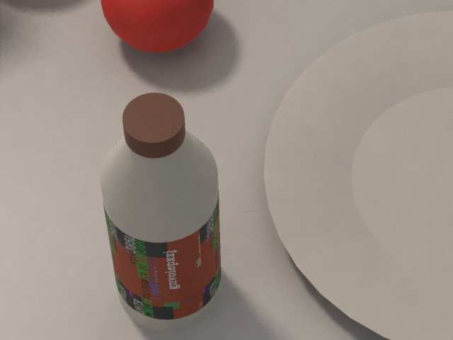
- How far does the camera sit from the bottle @ <163, 217>, in millimetres?
- 679 millimeters
- Need depth of pixel <100, 212> from the camera. In millimetres, please.
- 823 millimeters
- Need depth of pixel <206, 105> from the camera. In millimetres, please.
- 866 millimeters
- What depth would a depth sensor at the camera report for pixel <160, 279>, in millimetres?
- 727 millimeters
- What's the straight distance from the bottle @ <163, 217> over to pixel <230, 244>, in millimetres?
- 135 millimeters
- Report the point-to-point distance between pixel <147, 339> and pixel <206, 105>. In millimetres, please.
- 168 millimeters
- How far back from the lens is pixel <299, 27>, in millimetres?
- 902 millimeters
- Is pixel <207, 141> in excess of 700 millimeters from the lens? (yes/no)
- Yes
